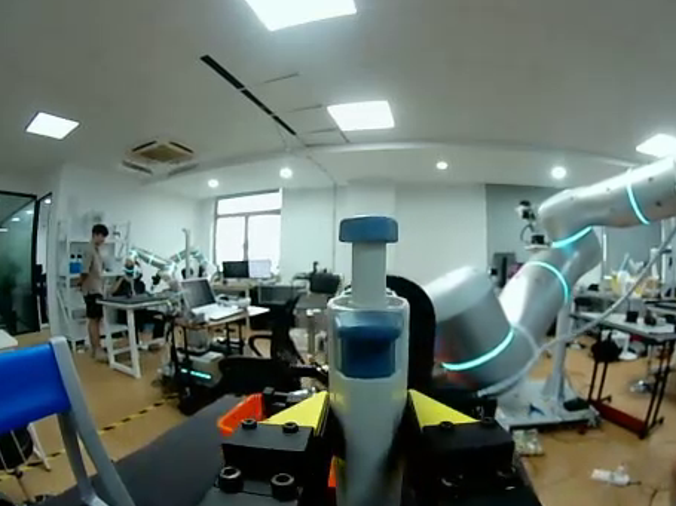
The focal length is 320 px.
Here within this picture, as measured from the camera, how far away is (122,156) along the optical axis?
3.517 metres

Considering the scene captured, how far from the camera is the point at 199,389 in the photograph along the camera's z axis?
229.1 centimetres

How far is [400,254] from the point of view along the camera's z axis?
5.188 metres

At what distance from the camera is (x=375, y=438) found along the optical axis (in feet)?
0.311

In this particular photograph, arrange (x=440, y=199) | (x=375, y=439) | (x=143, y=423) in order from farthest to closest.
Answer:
1. (x=440, y=199)
2. (x=143, y=423)
3. (x=375, y=439)

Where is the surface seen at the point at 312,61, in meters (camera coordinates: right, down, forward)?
(-0.225, -1.495, 2.129)

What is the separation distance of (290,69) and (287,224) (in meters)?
3.676

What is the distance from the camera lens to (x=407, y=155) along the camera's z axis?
157.14 inches

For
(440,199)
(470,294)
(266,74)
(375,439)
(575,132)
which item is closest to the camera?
(375,439)

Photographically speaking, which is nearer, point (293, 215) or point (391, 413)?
point (391, 413)

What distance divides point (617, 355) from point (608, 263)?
2477mm

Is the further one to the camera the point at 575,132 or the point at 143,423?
the point at 575,132

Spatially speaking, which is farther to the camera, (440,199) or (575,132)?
(440,199)

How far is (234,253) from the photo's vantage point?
19.359 feet

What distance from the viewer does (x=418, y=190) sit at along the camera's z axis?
518.2cm

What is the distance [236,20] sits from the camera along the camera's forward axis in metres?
1.554

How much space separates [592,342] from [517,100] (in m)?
3.574

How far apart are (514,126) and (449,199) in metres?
2.194

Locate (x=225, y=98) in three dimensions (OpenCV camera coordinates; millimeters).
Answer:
(-1077, -1455, 2577)

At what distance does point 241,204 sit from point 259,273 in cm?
142.7

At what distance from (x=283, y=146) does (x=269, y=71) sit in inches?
67.43

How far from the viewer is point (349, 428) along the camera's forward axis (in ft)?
0.316

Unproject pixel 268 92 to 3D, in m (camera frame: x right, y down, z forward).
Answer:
(-0.657, -1.466, 2.571)
